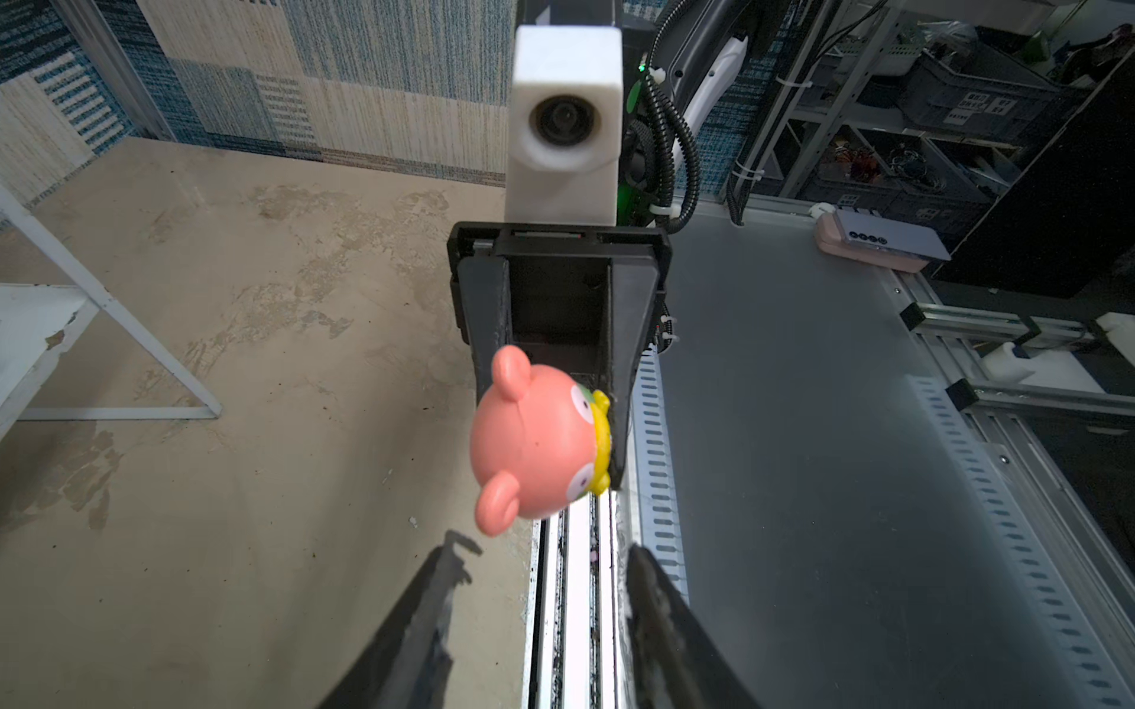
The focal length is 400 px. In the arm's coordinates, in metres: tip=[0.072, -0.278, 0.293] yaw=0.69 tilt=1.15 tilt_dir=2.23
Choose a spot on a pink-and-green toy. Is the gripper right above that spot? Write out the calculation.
Pink-and-green toy: at (540, 442)
Going straight down, the gripper lands at: (516, 652)
Error right in the picture ≈ -0.002 m
Error up in the picture ≈ 0.026 m
Picture right, in the arm's axes = (cos(yaw), sin(yaw)) = (cos(0.69), sin(0.69)) = (0.771, 0.637)
Picture up, in the arm's axes = (-sin(yaw), cos(yaw)) = (-0.637, 0.771)
Move = error right × picture right + error up × picture up = -0.002 × (0.771, 0.637) + 0.026 × (-0.637, 0.771) = (-0.018, 0.019) m
Goal = tip + move = (0.072, -0.278) + (-0.018, 0.019) = (0.054, -0.259) m
Length of the move = √((-0.018)² + 0.019²) = 0.026 m
Lined up (within 0.02 m)? 0.026 ≥ 0.02, so no
